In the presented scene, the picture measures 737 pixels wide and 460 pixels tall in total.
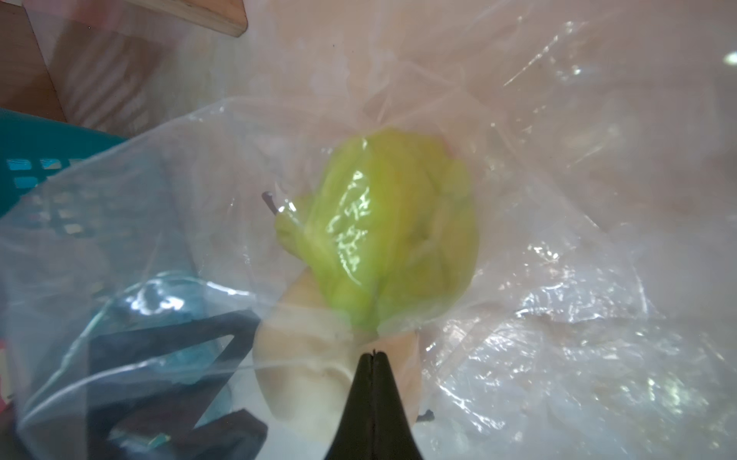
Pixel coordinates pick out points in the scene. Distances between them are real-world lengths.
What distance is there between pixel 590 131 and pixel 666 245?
0.05m

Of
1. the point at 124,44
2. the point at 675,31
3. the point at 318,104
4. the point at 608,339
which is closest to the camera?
the point at 675,31

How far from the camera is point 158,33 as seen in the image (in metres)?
0.21

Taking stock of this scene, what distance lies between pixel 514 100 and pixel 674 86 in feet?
0.15

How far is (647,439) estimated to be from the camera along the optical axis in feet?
0.35

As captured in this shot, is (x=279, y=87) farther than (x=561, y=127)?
Yes

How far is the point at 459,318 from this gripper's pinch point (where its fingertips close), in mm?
62

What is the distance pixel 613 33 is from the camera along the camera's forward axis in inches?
3.39

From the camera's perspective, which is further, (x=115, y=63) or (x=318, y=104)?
(x=115, y=63)

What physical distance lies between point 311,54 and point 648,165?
0.15 meters

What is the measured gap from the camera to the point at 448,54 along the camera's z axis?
0.11m

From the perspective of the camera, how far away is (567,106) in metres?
0.10

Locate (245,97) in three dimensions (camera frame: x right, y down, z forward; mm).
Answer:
(-84, -79, 174)

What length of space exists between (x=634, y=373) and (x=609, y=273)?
1.60 inches

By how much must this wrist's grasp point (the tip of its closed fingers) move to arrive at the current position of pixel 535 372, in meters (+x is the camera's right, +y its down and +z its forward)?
(0.078, 0.016, 0.027)

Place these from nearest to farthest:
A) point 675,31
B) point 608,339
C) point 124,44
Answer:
point 675,31 < point 608,339 < point 124,44

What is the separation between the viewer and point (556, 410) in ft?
0.40

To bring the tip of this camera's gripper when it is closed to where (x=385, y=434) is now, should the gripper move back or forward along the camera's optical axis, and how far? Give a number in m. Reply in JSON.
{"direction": "back", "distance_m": 0.033}

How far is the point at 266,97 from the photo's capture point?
0.17m

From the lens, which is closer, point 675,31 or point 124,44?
point 675,31

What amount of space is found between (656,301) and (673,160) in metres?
0.05

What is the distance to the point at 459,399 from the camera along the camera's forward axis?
14.6 cm

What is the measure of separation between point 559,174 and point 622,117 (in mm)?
24

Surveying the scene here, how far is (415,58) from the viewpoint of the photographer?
11.7cm

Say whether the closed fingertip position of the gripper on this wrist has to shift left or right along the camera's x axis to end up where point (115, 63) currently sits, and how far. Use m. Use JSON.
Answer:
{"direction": "left", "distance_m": 0.248}

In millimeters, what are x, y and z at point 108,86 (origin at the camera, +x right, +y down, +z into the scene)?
(-273, -133, 268)

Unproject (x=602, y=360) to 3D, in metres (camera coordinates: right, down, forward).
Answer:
(0.098, 0.054, 0.108)
